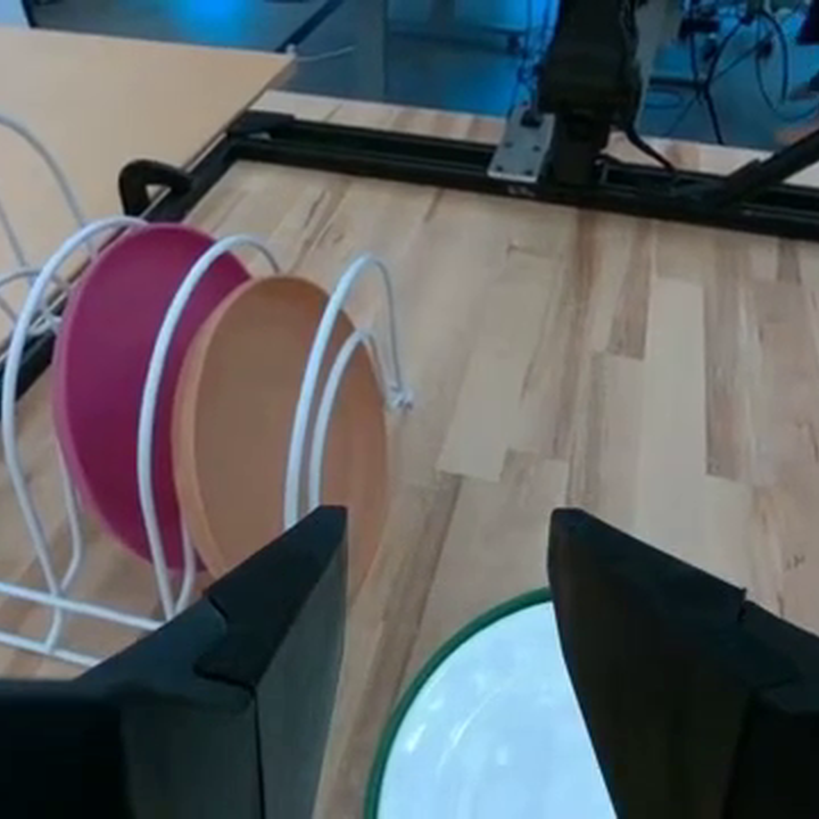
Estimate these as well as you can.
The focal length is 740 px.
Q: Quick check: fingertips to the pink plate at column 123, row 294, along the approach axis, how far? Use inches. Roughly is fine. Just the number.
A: 11
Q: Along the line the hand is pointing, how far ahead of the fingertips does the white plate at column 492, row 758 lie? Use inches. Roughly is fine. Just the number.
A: 7
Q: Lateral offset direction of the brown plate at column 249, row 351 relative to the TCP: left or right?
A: left
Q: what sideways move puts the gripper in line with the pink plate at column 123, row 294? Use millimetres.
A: 139 left
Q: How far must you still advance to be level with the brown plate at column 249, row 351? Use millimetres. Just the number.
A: 263
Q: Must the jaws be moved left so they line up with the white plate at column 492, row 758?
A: no
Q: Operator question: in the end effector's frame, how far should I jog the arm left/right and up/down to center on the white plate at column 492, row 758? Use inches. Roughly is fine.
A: 2 right, then 9 down
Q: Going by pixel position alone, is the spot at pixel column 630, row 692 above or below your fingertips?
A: below
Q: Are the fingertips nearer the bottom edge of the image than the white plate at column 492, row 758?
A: no
